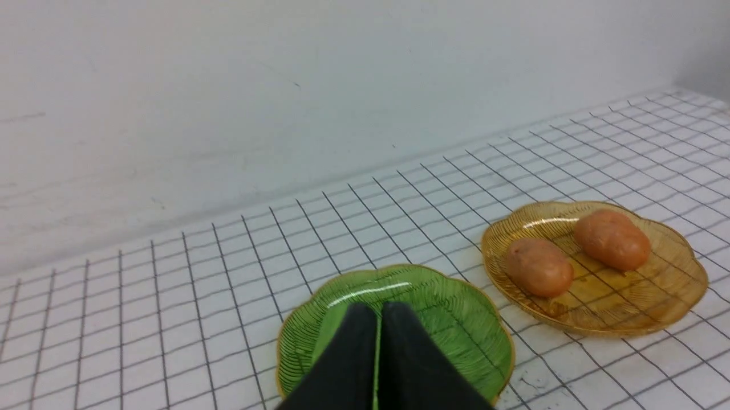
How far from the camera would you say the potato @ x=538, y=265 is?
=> 23.5 inches
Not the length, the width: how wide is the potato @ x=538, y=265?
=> 3.3 inches
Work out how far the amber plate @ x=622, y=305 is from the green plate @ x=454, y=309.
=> 7.8 inches
